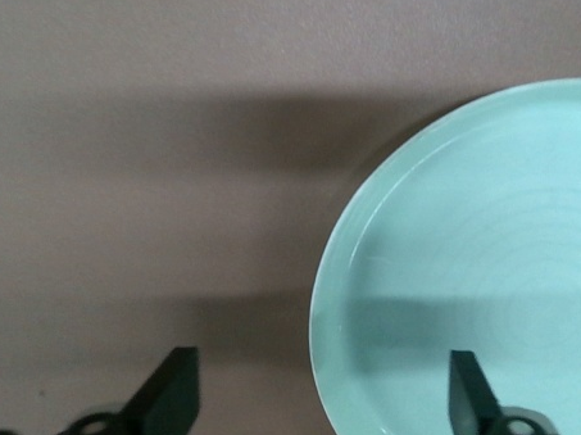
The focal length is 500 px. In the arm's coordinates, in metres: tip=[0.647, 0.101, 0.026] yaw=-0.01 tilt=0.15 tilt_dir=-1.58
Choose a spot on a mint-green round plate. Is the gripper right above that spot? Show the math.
Mint-green round plate: pixel (563, 231)
Spot straight below the gripper: (328, 322)
Offset right in the image ≈ 0.093 m
Offset up in the image ≈ 0.031 m
Image right, in the arm's axes = (cos(yaw), sin(yaw)) = (cos(-0.01), sin(-0.01)) = (1.000, -0.010)
Image up, in the arm's axes = (-sin(yaw), cos(yaw)) = (0.010, 1.000)
Move = offset right · image right + offset up · image up = 0.093 · (1.000, -0.010) + 0.031 · (0.010, 1.000) = (0.093, 0.030) m
Target = tip + move = (0.647, 0.101) + (0.093, 0.030) = (0.740, 0.131) m
Distance to move = √(0.093² + 0.030²) = 0.098 m
Lined up (within 0.02 m)? 0.098 ≥ 0.02, so no
